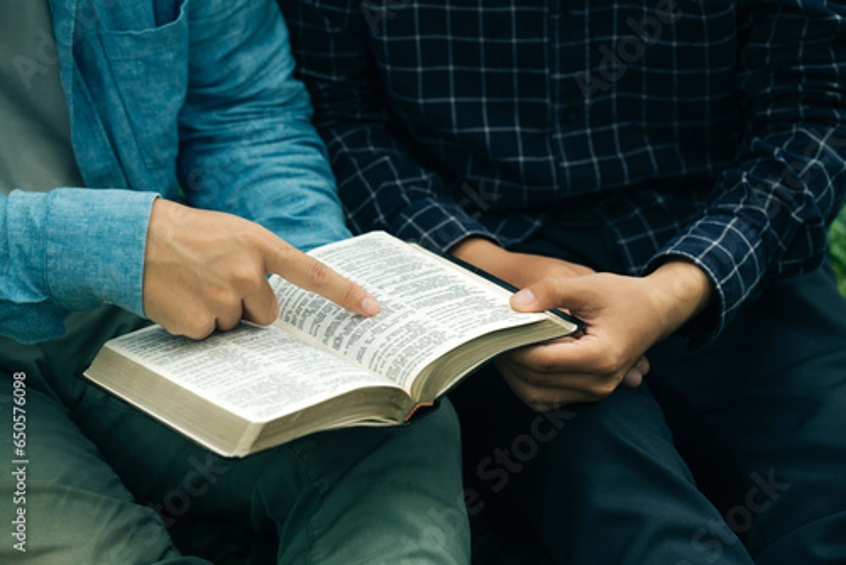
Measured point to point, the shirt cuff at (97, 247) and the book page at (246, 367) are 0.149 meters apart.
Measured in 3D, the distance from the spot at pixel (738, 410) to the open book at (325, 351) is 0.400 meters.
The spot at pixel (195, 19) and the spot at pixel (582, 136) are 0.364 meters apart.
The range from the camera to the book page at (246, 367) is 0.846 meters.
